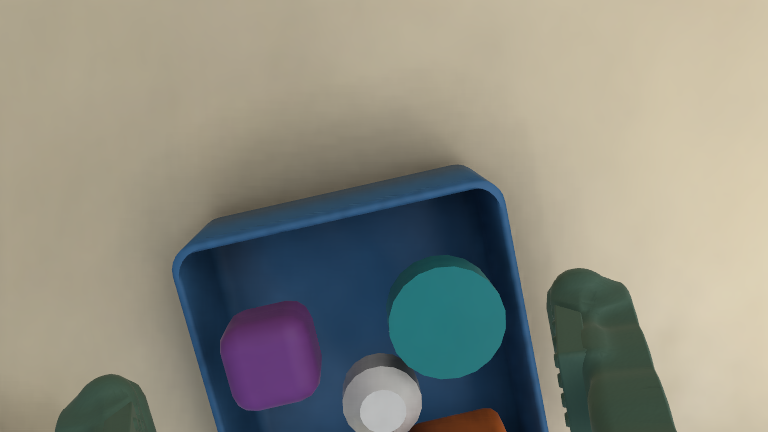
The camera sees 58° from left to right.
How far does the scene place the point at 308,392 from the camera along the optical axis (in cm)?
22.3

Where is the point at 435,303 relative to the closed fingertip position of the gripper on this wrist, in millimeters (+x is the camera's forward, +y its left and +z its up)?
(63, -25, 7)

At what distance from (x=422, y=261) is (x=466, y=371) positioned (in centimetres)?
4.1

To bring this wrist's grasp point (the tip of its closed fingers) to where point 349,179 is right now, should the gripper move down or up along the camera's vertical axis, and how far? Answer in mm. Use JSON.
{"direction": "up", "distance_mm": 52}

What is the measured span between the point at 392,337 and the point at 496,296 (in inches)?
1.48

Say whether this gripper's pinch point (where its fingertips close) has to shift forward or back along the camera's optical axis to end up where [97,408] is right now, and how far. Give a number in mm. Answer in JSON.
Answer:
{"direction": "back", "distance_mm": 19}

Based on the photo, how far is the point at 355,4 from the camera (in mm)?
281

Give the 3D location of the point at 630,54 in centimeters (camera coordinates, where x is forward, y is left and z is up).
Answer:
(29.1, -10.4, 6.8)

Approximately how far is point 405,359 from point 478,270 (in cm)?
4.0

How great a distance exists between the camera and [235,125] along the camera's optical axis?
0.288 meters

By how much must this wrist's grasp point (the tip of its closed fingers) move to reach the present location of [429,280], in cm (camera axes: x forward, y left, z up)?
(6.1, -2.3, 1.5)

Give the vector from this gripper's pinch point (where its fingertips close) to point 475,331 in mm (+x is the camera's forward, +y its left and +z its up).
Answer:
(65, -39, -2)

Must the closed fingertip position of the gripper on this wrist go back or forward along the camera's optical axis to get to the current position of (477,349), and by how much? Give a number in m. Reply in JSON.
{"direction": "forward", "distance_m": 0.067}

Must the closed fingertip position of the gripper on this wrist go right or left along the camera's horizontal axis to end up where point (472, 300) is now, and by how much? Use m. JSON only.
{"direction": "right", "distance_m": 0.038}

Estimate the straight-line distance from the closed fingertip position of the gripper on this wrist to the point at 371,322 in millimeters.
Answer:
135

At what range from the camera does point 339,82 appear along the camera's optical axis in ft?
0.941

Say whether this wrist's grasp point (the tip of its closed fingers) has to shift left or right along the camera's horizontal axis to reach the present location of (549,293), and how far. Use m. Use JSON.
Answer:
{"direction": "right", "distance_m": 0.046}

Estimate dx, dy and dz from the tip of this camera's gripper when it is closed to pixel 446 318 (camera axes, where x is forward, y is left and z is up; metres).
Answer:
(0.064, -0.029, 0.002)

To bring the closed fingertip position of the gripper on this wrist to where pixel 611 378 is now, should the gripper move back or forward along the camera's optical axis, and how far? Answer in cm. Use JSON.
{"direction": "back", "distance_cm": 5.0}

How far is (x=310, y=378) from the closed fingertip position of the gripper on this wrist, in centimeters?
5.7
